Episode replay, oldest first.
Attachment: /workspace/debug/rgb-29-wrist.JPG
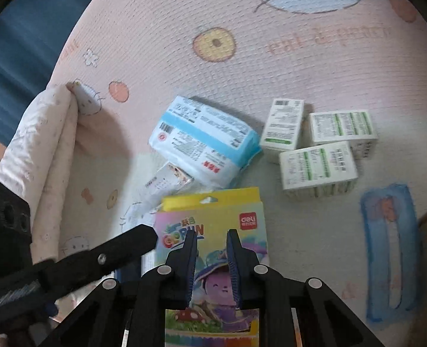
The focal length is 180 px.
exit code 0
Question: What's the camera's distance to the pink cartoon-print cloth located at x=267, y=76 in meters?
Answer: 0.242 m from the camera.

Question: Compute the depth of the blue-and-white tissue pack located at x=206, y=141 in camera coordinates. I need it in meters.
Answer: Approximately 0.264 m.

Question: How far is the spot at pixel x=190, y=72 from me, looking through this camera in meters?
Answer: I'd estimate 0.283 m.

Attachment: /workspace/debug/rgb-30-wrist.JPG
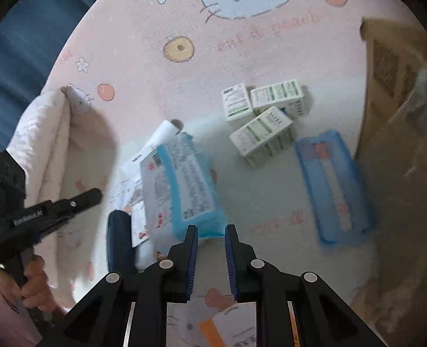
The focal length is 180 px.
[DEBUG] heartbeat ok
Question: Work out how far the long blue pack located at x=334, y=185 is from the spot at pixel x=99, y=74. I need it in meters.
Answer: The distance is about 0.515 m.

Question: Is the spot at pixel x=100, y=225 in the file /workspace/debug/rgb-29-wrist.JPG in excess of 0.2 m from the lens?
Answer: yes

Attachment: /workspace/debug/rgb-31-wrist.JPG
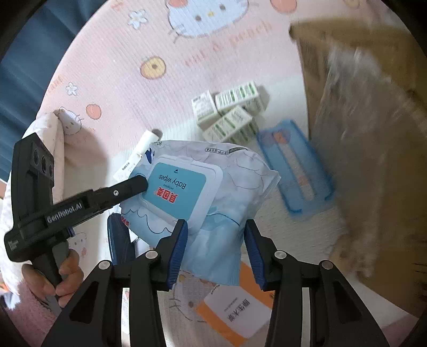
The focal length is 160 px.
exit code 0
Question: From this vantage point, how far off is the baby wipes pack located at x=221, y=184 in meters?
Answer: 0.113 m or so.

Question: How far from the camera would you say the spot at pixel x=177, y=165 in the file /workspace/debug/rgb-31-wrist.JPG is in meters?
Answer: It's about 0.136 m away.

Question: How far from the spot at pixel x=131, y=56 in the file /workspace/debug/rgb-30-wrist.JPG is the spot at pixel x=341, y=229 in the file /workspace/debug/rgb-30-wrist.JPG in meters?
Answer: Close to 0.465 m.

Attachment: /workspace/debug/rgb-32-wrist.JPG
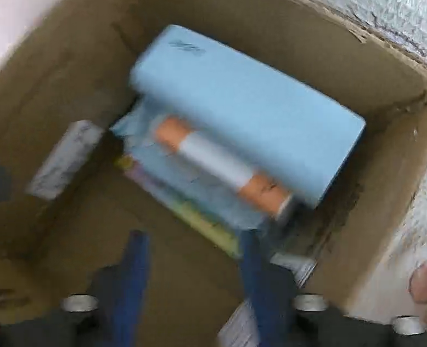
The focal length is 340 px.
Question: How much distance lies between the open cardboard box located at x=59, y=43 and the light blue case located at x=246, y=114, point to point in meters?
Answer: It's about 0.131 m.

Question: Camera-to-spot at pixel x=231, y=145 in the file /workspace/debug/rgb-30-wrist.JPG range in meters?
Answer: Roughly 0.293 m.

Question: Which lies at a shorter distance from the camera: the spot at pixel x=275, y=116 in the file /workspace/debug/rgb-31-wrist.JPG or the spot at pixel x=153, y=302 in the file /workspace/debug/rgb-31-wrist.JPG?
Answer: Going with the spot at pixel x=153, y=302 in the file /workspace/debug/rgb-31-wrist.JPG.

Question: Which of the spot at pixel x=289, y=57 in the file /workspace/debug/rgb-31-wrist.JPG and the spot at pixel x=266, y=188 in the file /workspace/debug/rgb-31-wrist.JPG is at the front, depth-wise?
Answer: Pretty sure it's the spot at pixel x=266, y=188 in the file /workspace/debug/rgb-31-wrist.JPG.

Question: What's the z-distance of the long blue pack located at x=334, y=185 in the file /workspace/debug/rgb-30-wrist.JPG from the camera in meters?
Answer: Around 0.185 m.

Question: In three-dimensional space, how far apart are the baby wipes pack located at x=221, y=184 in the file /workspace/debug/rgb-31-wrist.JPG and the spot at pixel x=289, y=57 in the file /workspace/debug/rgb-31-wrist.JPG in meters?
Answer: 0.362 m or so.

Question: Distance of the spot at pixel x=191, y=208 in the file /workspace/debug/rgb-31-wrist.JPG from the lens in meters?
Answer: Maybe 0.116 m.

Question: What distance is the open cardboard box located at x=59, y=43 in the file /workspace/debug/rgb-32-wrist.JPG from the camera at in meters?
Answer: Close to 0.195 m.

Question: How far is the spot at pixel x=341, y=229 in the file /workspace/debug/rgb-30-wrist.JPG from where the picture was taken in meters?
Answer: Close to 0.158 m.

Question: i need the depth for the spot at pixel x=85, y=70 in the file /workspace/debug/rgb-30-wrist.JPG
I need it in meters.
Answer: Maybe 0.300 m.

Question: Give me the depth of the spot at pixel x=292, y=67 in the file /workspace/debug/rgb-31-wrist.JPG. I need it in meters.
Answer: I'd estimate 0.282 m.

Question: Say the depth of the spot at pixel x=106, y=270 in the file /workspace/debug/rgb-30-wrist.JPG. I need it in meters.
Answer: About 0.308 m from the camera.

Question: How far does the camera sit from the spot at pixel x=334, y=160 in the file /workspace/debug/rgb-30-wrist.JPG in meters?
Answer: Approximately 0.197 m.

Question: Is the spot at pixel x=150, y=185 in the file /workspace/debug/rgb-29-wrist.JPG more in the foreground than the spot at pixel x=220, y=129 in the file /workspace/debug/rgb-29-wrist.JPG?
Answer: no

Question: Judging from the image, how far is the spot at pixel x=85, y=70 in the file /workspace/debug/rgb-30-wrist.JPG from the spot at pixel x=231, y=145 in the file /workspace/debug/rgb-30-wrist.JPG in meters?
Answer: The distance is about 0.411 m.

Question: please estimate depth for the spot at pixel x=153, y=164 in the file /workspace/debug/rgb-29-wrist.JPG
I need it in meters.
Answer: It's 0.416 m away.

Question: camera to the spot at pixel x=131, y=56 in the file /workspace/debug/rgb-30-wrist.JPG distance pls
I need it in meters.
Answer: 0.286 m from the camera.

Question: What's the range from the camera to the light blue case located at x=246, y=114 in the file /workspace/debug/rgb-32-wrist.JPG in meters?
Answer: About 0.188 m from the camera.

